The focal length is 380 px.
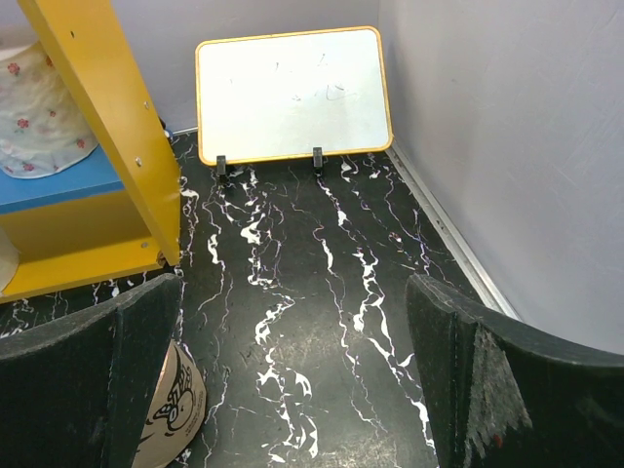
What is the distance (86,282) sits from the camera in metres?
0.48

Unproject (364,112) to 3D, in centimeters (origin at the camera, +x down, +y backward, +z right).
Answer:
(-19.3, -59.2, 7.9)

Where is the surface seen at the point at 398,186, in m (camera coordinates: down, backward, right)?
(-0.074, -0.560, 0.125)

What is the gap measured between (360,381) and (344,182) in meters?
0.30

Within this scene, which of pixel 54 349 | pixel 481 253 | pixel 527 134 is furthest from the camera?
pixel 481 253

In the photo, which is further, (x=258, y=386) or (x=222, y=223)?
(x=222, y=223)

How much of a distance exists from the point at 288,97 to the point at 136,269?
1.109 feet

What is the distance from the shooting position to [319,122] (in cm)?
59.3

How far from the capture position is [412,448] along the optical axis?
0.34 meters

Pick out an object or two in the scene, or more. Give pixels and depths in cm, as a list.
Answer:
- tan roll (180,409): 31.3 cm

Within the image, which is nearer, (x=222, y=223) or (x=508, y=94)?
(x=508, y=94)

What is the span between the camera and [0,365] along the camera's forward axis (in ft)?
0.20

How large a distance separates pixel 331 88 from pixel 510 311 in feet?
1.34

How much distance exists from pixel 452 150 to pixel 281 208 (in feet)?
0.80

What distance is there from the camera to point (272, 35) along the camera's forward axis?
0.61m

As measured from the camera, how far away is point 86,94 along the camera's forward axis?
32.1 centimetres

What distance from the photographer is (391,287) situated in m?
0.45

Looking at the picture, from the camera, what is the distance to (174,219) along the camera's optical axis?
0.52 metres
